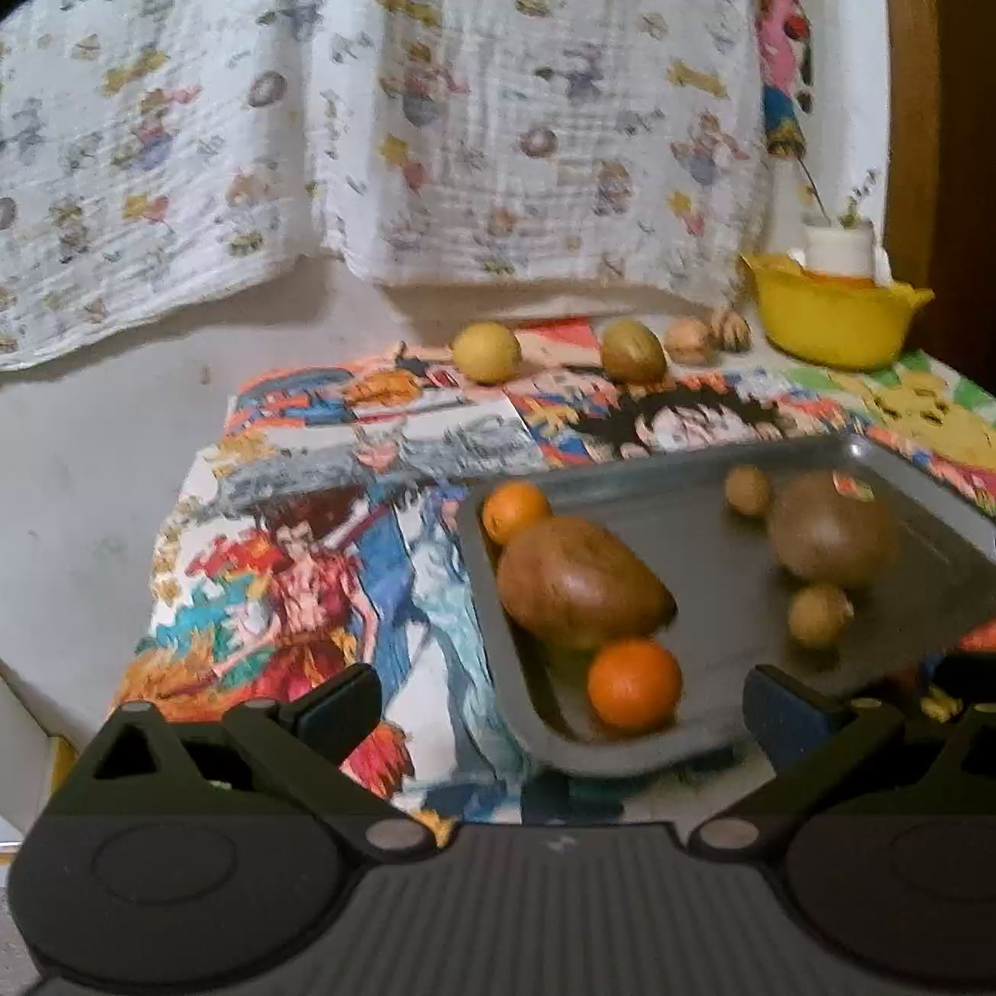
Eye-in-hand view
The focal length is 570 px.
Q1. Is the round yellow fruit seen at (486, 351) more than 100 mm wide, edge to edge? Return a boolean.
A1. false

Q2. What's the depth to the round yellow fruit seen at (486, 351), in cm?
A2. 47.5 cm

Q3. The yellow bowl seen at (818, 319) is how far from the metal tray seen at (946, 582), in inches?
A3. 13.8 in

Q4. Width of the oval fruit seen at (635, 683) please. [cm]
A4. 3.4 cm

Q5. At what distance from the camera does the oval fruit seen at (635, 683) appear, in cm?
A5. 19.0 cm

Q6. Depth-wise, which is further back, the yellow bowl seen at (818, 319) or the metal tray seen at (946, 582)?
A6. the yellow bowl

